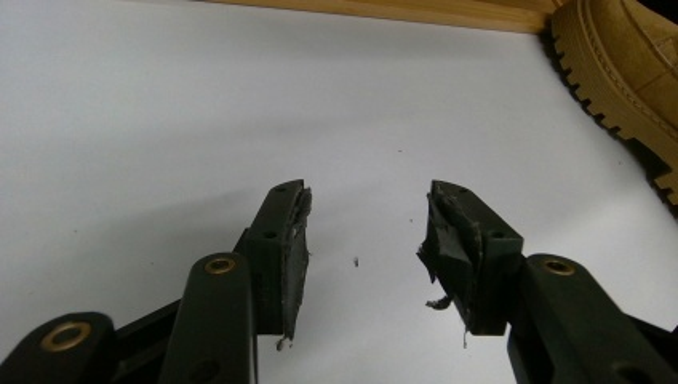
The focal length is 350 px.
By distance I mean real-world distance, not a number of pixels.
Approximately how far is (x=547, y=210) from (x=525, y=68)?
0.14 m

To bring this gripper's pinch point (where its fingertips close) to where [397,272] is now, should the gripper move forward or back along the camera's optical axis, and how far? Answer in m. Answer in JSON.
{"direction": "forward", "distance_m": 0.061}

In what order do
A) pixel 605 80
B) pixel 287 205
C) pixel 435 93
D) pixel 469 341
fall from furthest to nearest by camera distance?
1. pixel 605 80
2. pixel 435 93
3. pixel 469 341
4. pixel 287 205

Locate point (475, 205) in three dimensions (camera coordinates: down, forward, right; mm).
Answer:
(3, 88, 35)

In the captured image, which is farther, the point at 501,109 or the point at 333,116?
the point at 501,109

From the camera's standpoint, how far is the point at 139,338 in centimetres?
6.5

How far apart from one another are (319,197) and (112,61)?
0.361 feet

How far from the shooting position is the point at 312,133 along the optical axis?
0.606ft

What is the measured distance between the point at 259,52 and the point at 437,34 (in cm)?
15.5

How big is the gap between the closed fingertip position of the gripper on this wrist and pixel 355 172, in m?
0.08

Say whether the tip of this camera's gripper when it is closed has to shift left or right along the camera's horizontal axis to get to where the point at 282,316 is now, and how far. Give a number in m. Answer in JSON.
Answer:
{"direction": "left", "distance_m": 0.022}

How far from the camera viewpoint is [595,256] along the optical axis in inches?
9.98

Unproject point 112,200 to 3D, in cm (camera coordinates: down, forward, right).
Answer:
(0.3, 13.2, -8.7)

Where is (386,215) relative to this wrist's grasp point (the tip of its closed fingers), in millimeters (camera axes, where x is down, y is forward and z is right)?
(5, 72, 15)

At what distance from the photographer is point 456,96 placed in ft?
0.83

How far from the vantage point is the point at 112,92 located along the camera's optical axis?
0.483ft

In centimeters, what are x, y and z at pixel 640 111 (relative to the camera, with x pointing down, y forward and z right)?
(-7.3, 30.8, 26.9)

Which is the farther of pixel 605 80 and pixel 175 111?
pixel 605 80

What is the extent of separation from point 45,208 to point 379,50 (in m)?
0.20

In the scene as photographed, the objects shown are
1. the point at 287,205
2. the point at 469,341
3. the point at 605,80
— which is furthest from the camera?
the point at 605,80

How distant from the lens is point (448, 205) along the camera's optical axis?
0.297ft

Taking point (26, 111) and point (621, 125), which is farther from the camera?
point (621, 125)

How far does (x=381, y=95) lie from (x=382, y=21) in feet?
0.23

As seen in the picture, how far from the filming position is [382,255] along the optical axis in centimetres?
17.5

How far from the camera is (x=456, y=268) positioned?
8.1 cm

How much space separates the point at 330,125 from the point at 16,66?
0.440 feet

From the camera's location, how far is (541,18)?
34.9cm
